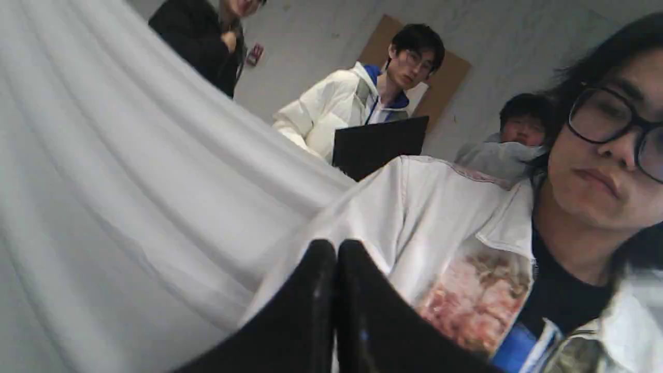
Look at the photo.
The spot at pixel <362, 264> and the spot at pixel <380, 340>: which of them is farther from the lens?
spot at pixel <362, 264>
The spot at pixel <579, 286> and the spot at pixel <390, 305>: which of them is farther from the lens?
spot at pixel <579, 286>
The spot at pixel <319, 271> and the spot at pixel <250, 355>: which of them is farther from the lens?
spot at pixel <319, 271>
